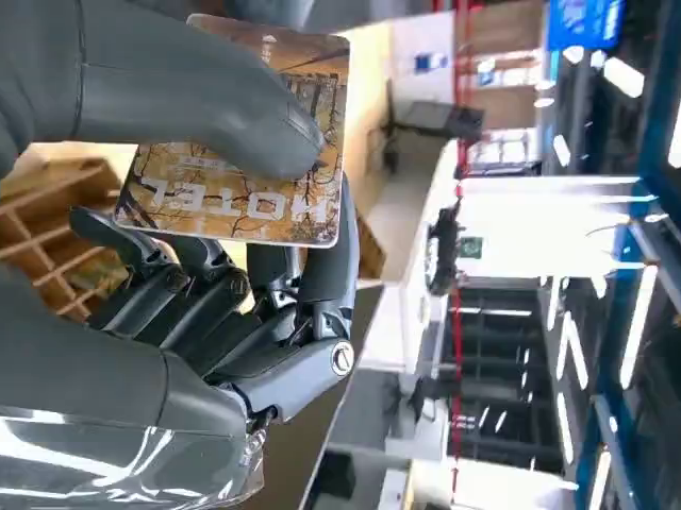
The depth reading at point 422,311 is 99cm.
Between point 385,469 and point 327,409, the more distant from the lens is point 385,469.
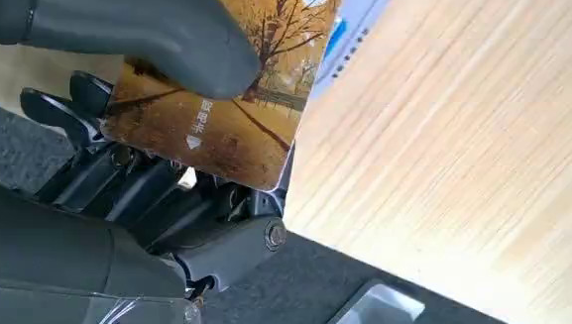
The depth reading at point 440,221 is 26cm.
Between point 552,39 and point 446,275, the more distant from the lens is point 446,275.
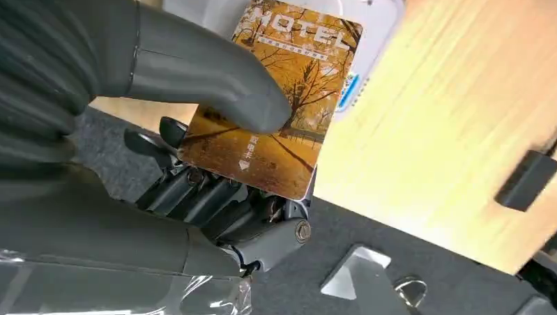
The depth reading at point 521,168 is 32cm.
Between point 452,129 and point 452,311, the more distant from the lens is point 452,311.
